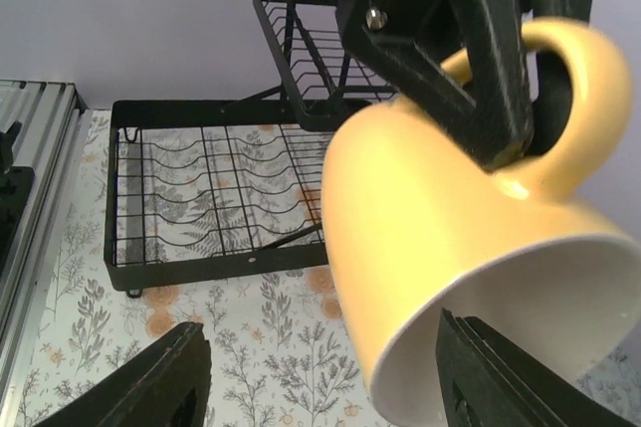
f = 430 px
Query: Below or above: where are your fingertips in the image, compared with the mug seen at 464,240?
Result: below
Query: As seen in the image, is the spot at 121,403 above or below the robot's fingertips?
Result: below
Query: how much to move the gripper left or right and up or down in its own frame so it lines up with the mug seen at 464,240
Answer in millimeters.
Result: 29 millimeters right / 22 millimeters up
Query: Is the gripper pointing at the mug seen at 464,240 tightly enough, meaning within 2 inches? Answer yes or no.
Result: yes
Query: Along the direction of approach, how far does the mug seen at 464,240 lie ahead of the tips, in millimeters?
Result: around 9 millimeters
